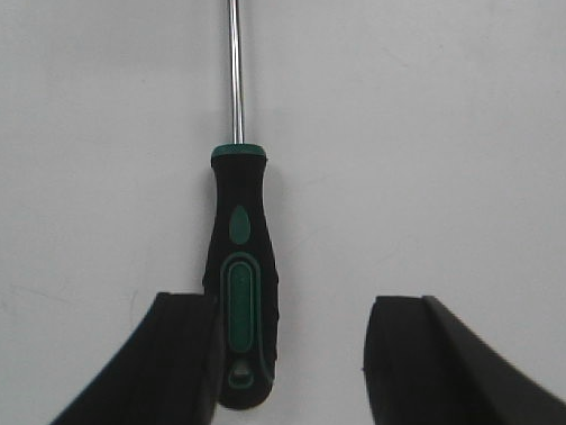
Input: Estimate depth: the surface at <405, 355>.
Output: 9.7 centimetres
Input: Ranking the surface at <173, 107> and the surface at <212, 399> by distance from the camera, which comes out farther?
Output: the surface at <173, 107>
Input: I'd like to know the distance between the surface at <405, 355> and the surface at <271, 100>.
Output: 19.0 centimetres
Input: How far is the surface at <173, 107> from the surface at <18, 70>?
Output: 7.4 centimetres
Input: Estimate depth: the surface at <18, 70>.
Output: 26.5 centimetres
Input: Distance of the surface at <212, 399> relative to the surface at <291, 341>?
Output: 15.3 centimetres
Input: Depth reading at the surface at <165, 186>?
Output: 26.1 centimetres
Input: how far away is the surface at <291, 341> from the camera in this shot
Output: 25.6 centimetres
